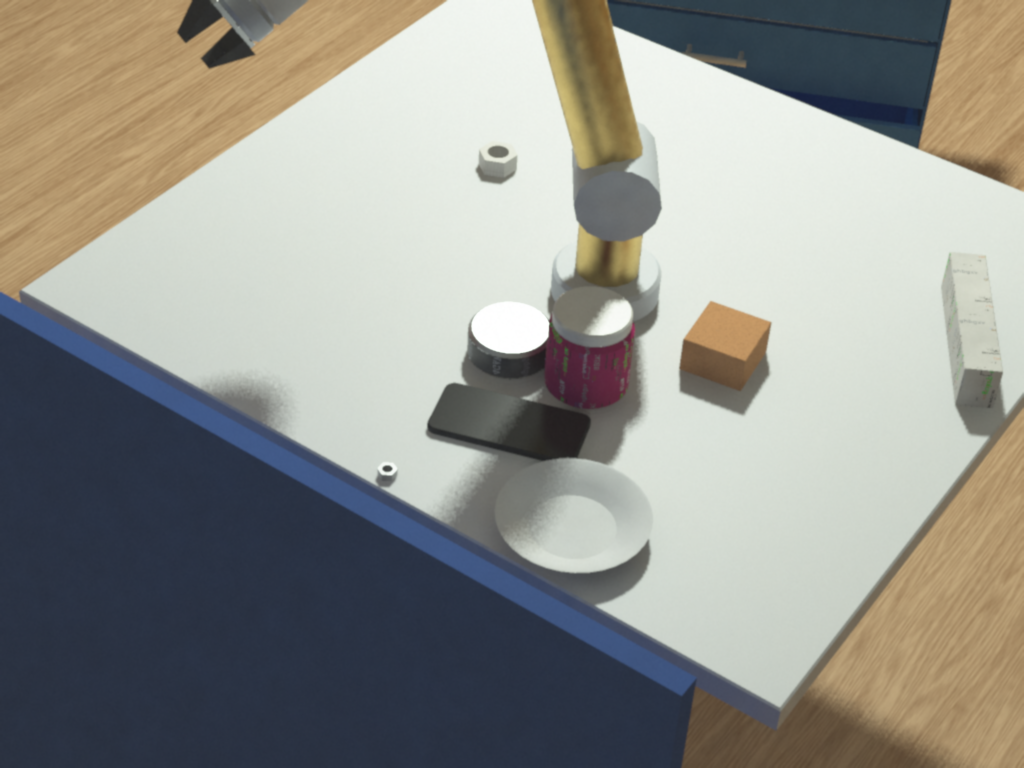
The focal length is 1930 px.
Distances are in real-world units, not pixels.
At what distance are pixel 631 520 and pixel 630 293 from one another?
0.300m

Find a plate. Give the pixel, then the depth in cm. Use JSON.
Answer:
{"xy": [573, 515], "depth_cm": 177.6}

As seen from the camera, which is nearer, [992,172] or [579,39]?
[579,39]

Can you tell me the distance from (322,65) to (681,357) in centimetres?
178.9

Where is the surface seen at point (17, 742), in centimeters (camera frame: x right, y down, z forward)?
(-52.1, 37.8, 203.7)

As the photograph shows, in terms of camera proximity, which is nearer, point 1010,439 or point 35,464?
point 35,464

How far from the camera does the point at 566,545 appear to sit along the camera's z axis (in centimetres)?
174.7

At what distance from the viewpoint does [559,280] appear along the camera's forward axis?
1.984 metres

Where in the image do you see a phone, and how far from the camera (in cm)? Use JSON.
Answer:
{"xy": [508, 423], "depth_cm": 185.8}

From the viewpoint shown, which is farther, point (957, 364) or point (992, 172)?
point (992, 172)

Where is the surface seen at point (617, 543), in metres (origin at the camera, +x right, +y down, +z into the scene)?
(0.095, 0.144, 1.748)

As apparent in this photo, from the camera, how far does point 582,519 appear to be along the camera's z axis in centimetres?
177.3

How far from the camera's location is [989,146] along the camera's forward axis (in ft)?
11.317

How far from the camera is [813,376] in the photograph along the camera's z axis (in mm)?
1941

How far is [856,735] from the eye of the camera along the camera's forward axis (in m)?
2.456

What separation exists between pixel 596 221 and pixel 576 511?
0.999ft

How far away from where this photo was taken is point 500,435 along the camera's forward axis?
184.5cm

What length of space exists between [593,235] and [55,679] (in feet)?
2.251

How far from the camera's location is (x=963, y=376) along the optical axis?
1.893m
